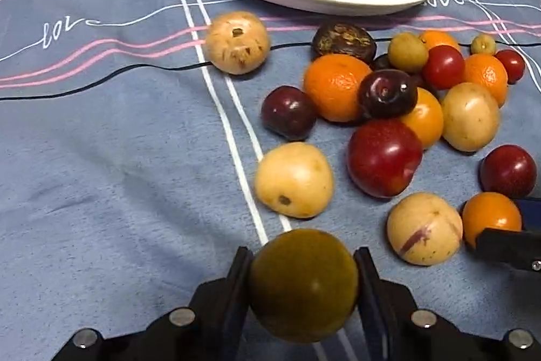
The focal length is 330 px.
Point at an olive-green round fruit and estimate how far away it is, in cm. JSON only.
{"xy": [302, 286], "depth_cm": 9.4}
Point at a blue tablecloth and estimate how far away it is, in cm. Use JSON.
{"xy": [86, 179], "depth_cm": 15.8}
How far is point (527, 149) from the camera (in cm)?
22.4
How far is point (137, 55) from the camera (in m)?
0.207
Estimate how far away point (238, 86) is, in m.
0.213
